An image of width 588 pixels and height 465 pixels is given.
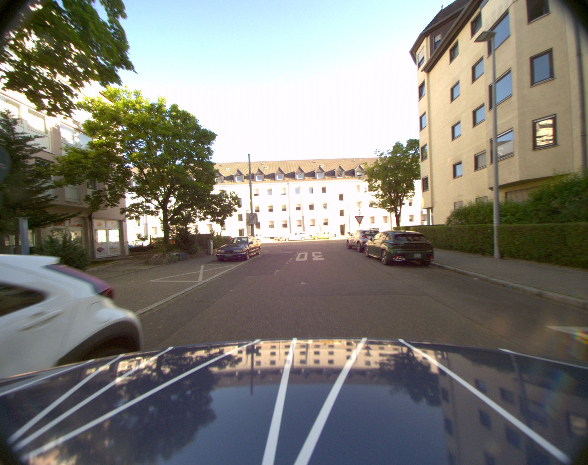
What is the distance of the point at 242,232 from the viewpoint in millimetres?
40332

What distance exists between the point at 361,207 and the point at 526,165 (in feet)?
101

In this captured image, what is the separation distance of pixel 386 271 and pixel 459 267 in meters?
2.80

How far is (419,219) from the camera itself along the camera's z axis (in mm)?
39788

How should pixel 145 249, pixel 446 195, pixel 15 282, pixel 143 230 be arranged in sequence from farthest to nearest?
pixel 143 230, pixel 145 249, pixel 446 195, pixel 15 282

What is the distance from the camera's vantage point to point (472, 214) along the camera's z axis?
35.5ft

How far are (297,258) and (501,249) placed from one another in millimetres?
9027

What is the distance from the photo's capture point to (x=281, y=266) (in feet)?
33.0

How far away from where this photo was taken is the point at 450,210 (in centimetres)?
1532

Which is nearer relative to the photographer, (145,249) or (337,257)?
(337,257)

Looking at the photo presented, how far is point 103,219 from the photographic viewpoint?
16337 mm

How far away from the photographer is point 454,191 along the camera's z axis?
1484cm

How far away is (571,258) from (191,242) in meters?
15.9

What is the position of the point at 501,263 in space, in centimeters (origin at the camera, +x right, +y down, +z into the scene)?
(791, 108, 793)

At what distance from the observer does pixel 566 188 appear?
267 inches

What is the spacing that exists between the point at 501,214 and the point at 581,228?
147 inches

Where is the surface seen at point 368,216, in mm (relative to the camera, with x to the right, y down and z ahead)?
(14086, -3507, 39426)

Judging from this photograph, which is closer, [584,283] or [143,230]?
[584,283]

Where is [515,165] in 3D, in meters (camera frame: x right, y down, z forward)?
(9.97, -3.13, 9.35)

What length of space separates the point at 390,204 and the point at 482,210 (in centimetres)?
1249

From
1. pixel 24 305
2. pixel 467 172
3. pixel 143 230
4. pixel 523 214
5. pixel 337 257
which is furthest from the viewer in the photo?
pixel 143 230

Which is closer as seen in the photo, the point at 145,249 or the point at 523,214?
the point at 523,214

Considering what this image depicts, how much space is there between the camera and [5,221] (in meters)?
9.07
